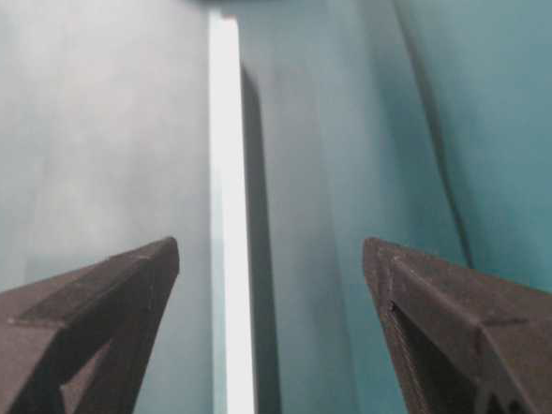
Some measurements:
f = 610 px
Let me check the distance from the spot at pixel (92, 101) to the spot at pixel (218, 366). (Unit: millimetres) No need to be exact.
283 millimeters
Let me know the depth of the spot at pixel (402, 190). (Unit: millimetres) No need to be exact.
474 millimeters
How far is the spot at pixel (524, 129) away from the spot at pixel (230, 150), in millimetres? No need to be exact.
244 millimeters
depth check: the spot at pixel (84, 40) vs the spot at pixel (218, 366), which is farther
the spot at pixel (84, 40)
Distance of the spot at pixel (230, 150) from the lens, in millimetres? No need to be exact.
489 millimeters
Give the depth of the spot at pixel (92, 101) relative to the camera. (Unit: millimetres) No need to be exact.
554 millimeters
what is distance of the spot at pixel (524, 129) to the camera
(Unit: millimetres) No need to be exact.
507 millimeters
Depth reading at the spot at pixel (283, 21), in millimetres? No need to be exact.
605 millimeters
